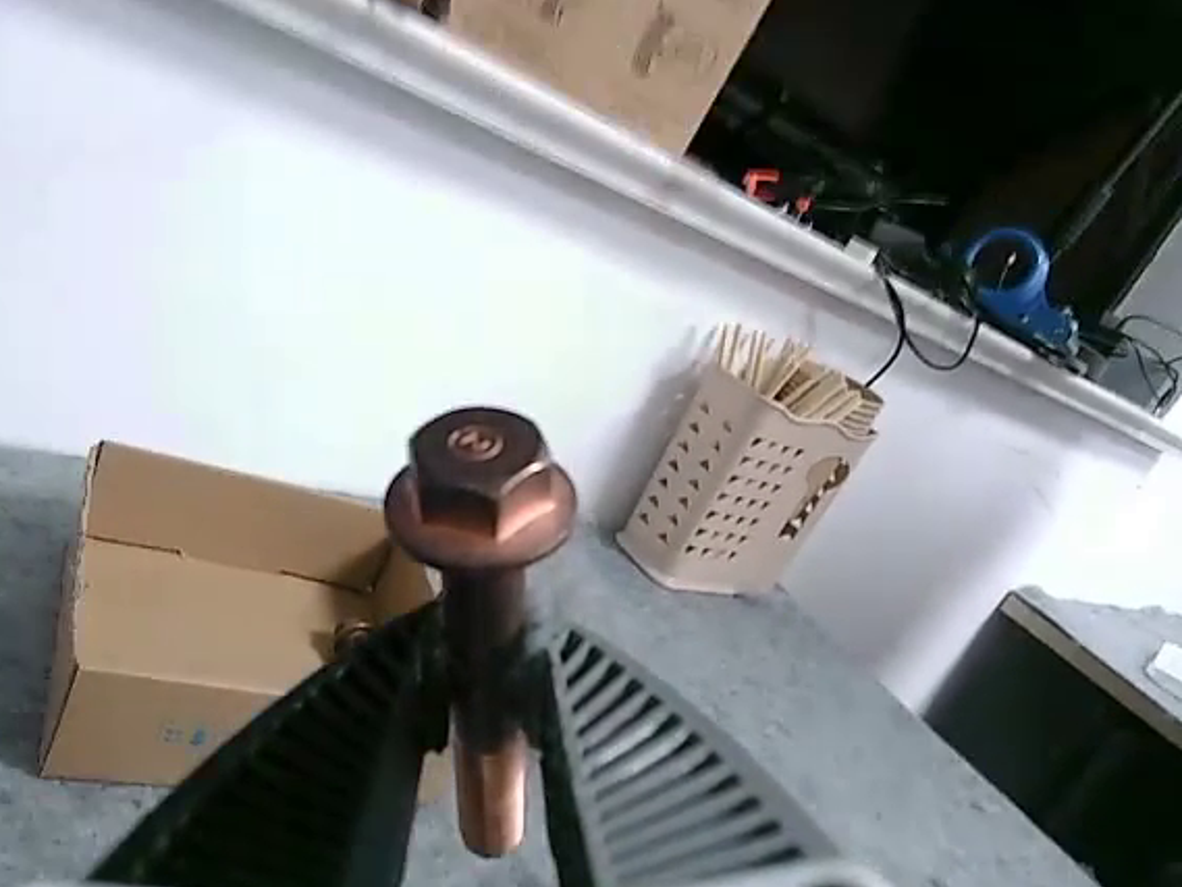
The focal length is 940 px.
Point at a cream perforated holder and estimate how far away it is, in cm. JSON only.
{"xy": [746, 478], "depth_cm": 62.9}
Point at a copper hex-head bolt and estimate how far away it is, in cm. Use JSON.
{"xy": [482, 501], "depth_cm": 10.1}
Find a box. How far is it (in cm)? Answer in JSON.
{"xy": [645, 52], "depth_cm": 47.4}
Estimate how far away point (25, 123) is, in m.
0.40
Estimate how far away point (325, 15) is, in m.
0.41
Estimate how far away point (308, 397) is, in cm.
53.5
